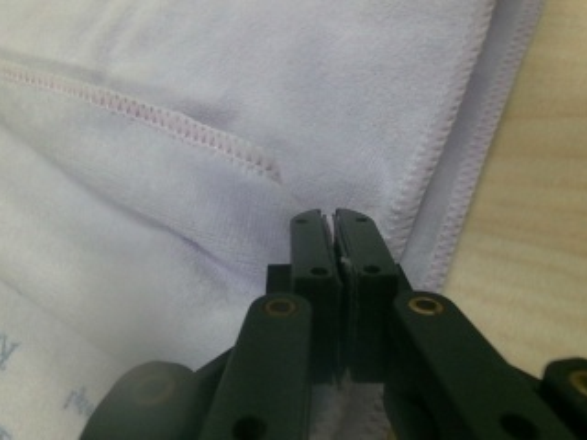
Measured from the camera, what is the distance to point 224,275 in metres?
0.131

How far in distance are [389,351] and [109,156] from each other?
138mm

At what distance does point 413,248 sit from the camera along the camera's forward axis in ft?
0.346

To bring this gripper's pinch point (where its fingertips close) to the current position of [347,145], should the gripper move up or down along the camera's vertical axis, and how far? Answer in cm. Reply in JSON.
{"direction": "up", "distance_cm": 3.2}

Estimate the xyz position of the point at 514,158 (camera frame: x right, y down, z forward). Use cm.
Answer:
(6.6, -1.8, 11.9)

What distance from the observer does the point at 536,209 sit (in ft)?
0.357

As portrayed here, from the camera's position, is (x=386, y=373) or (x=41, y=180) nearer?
(x=386, y=373)

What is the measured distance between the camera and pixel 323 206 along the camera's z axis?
129 millimetres

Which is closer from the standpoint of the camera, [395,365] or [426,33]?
[395,365]

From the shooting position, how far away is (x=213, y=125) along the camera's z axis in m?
0.161

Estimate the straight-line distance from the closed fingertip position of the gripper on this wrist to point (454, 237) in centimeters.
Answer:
3.4

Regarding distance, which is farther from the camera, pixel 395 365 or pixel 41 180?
pixel 41 180

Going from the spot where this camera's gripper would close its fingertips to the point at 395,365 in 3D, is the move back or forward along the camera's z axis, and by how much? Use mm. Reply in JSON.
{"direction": "back", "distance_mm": 39}

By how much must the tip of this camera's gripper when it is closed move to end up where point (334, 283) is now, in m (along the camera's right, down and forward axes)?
(-0.001, 0.006, -0.034)

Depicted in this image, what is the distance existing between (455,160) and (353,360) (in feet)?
0.217

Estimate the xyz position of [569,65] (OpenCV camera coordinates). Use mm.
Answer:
(83, -47, 119)

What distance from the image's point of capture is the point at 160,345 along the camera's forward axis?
0.127 m

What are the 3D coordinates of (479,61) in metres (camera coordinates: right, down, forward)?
(0.059, -0.050, 0.126)

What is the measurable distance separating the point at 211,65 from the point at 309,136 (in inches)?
2.36

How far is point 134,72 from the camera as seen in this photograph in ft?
0.586

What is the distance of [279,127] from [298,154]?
1.6 centimetres

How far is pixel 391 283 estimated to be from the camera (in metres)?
0.078

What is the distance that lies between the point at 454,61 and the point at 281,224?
0.078 meters

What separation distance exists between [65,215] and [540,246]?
6.88 inches

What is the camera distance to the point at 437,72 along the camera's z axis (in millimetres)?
133
